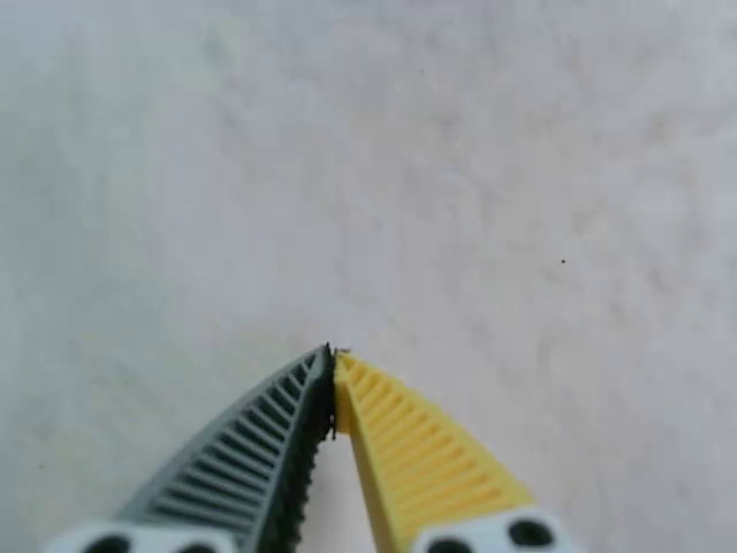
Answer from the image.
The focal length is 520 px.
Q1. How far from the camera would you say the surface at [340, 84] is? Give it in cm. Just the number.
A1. 15.6

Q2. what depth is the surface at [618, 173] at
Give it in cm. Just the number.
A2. 14.7

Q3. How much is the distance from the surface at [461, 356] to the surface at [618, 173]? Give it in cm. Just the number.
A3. 6.8

